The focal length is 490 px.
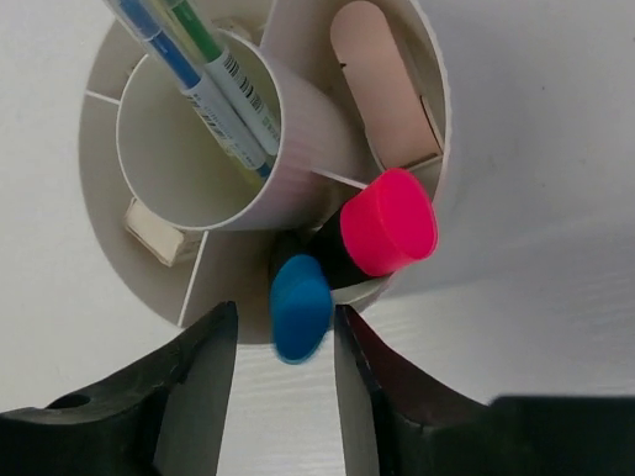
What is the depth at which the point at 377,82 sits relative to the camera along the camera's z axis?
0.587 feet

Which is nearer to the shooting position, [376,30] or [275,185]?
[275,185]

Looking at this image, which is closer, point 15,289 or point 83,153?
point 83,153

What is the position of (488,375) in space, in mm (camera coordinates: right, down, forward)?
(83, 67, 234)

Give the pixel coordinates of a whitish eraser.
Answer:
(158, 233)

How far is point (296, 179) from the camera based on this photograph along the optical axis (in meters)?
0.154

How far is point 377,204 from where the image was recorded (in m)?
0.119

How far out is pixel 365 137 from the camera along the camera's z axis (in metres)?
0.202

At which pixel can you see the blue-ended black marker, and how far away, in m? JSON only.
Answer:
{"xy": [300, 307], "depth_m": 0.137}

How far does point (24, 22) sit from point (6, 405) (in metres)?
0.278

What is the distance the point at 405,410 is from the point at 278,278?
87 mm

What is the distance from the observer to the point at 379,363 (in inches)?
3.75

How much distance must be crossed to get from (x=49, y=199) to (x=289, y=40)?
239mm

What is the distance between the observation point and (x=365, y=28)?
6.98 inches

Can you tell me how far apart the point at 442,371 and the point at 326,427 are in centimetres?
7.2

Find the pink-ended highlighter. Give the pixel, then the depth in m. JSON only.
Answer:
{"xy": [389, 222], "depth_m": 0.118}

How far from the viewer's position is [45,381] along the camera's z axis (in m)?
0.335

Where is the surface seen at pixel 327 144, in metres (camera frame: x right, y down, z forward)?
(0.003, -0.032, 0.168)

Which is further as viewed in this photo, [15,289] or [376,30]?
[15,289]

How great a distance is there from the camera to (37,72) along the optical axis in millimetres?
327
